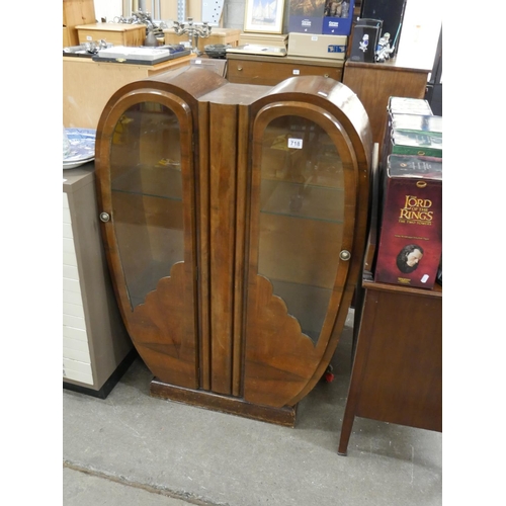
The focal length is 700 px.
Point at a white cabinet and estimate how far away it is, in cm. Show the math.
Pixel: (89, 294)
Edges: (75, 169), (99, 396)
Apparent span = √((99 - 75)² + (396 - 169)²) = 228 px
Actual span ≈ 80.3 cm
Distance from the camera = focal length · actual span / apparent span = 700 · 80.3 / 228 = 246.5 cm
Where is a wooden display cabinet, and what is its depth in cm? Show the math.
Pixel: (233, 233)
Edges: (227, 81), (242, 415)
Apparent span = √((242 - 227)² + (415 - 81)²) = 334 px
Actual span ≈ 111.1 cm
Distance from the camera = focal length · actual span / apparent span = 700 · 111.1 / 334 = 232.8 cm
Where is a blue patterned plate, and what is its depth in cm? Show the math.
Pixel: (80, 147)
Edges: (72, 168), (86, 129)
Apparent span = √((86 - 72)² + (168 - 129)²) = 41 px
Actual span ≈ 14.6 cm
Distance from the camera = focal length · actual span / apparent span = 700 · 14.6 / 41 = 249.3 cm
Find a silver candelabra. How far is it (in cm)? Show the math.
Pixel: (192, 32)
Edges: (174, 22), (205, 37)
Apparent span = √((205 - 174)² + (37 - 22)²) = 34 px
Actual span ≈ 21.0 cm
Distance from the camera = focal length · actual span / apparent span = 700 · 21.0 / 34 = 432.4 cm
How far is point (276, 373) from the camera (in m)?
2.486
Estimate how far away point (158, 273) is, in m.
2.496
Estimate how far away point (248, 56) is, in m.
4.218
